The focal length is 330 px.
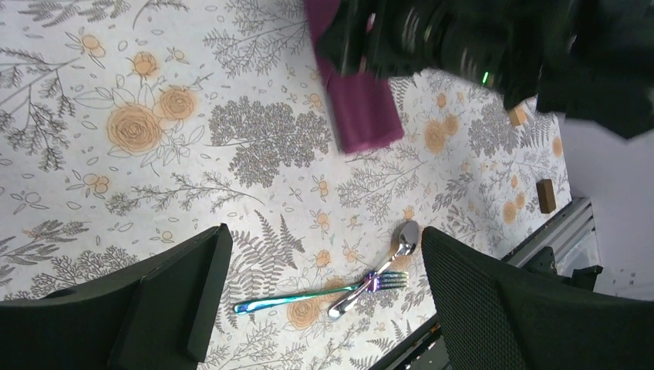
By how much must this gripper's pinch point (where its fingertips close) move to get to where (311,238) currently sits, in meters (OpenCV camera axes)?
(-0.016, 0.036, 0.212)

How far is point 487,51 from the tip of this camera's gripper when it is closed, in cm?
16.1

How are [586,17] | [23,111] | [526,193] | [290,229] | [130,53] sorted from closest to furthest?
[586,17] → [23,111] → [130,53] → [290,229] → [526,193]

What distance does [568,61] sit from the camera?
0.182 meters

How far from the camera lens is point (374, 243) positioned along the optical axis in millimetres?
407

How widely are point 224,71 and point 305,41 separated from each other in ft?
0.327

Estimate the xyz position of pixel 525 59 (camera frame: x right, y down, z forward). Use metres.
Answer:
(0.126, -0.082, 0.210)

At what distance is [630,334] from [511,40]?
19.9 centimetres

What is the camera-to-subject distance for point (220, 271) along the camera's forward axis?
0.135m

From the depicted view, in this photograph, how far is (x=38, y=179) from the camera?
0.239 meters

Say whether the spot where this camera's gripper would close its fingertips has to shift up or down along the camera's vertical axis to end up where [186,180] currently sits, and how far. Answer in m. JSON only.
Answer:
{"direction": "up", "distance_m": 0.026}

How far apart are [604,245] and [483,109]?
0.512 meters

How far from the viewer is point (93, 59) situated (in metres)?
0.257

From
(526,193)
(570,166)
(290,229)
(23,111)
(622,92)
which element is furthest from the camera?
(570,166)

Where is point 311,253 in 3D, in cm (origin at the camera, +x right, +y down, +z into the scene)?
(-1.9, 7.0, 36.0)

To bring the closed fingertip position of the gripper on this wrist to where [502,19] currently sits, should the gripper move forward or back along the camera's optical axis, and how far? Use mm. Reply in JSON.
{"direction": "forward", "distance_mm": 45}

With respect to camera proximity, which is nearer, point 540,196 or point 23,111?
point 23,111

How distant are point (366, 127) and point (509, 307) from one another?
31.3cm

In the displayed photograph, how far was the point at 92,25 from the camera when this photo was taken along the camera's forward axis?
257 mm

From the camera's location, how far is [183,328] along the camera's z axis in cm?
10.1

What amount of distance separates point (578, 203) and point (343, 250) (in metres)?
0.635

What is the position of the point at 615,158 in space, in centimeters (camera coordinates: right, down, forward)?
(58.8, -6.2, 67.1)

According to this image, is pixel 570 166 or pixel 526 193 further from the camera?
pixel 570 166

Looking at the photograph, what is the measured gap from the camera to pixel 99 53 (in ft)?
0.852

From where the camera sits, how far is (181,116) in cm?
29.2

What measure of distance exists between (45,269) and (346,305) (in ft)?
0.911

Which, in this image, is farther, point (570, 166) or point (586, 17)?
point (570, 166)
